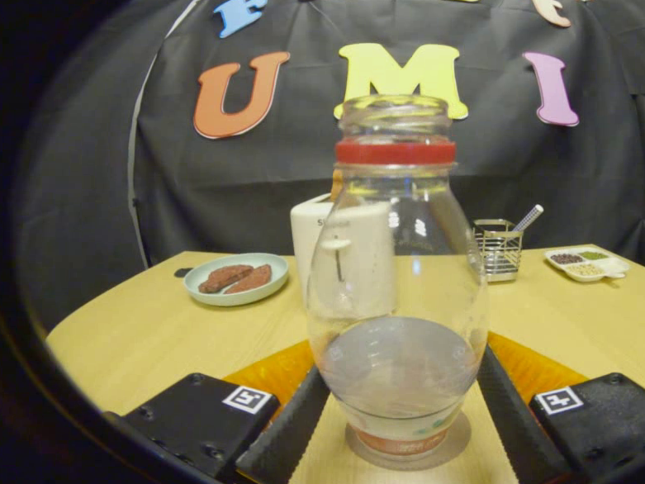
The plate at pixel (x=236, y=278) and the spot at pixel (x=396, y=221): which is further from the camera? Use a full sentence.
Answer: Of the pair the plate at pixel (x=236, y=278) and the spot at pixel (x=396, y=221), the one farther out is the plate at pixel (x=236, y=278).
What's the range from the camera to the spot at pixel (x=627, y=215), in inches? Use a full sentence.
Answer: Relative to the camera, the spot at pixel (x=627, y=215) sits at a depth of 17.3 in.
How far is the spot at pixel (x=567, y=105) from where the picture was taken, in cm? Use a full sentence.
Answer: In this image, the depth of the spot at pixel (x=567, y=105) is roughly 42.7 cm.
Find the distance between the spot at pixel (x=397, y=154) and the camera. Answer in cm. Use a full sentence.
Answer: In this image, the depth of the spot at pixel (x=397, y=154) is roughly 6.9 cm.
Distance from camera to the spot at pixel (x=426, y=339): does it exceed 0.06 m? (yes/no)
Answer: yes
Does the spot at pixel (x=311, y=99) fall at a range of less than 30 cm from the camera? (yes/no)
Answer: no
